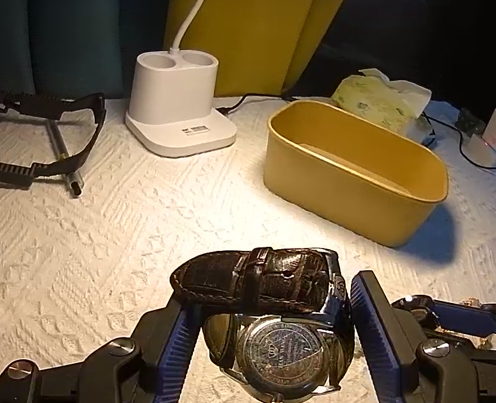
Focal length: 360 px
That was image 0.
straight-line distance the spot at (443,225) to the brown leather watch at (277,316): 298 millimeters.
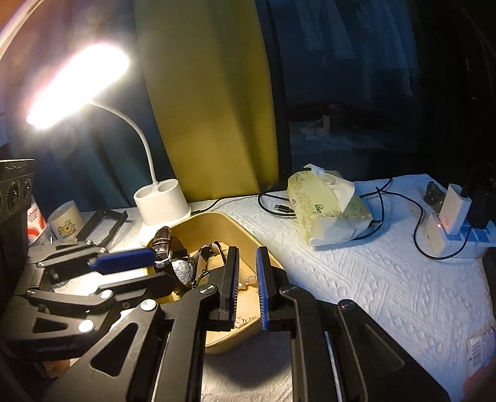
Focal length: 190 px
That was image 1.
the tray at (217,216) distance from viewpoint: 242 millimeters.
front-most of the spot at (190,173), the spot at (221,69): The spot at (221,69).
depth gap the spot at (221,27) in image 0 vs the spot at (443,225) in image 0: 60 millimeters.
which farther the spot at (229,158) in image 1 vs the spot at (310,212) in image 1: The spot at (229,158) in image 1.
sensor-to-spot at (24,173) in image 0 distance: 241 millimeters.
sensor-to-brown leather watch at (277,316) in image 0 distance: 94 millimeters.
